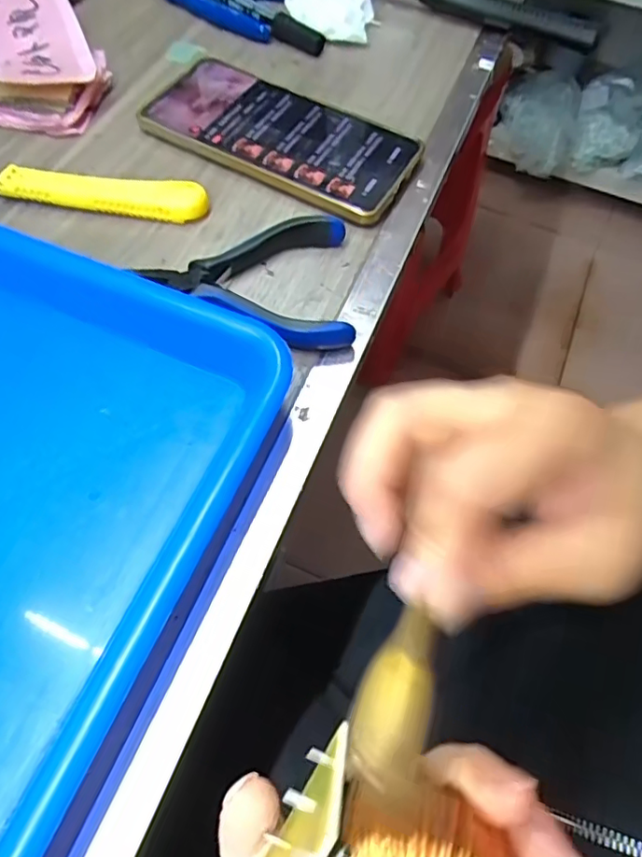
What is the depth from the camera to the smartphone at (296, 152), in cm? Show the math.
Edge pixels: (165, 87), (401, 187)
True span parallel to the image plane ≈ 15.7 cm
Apparent span = √((401 − 165)² + (187 − 87)²) = 256 px
Focal length ≈ 550 px
Distance = focal length × true span ÷ apparent span = 550 × 15.7 ÷ 256 = 33.7 cm
